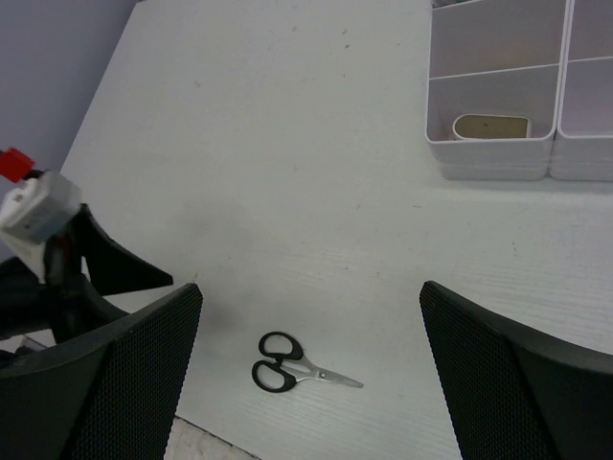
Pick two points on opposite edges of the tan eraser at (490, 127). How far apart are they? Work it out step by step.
True size ≈ 6.1 cm
Endpoints: (453, 125), (527, 129)
Apparent size = sqrt((527 - 453)^2 + (129 - 125)^2) = 74 px
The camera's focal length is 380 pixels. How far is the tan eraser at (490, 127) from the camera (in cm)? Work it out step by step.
Distance from the camera = focal length * true size / apparent size = 380 * 6.1 / 74 = 31.3 cm
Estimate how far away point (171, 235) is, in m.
0.52
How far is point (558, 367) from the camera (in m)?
0.07
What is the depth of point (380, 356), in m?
0.34
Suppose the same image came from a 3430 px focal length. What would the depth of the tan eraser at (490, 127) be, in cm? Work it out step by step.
Distance from the camera = focal length * true size / apparent size = 3430 * 6.1 / 74 = 282.7 cm
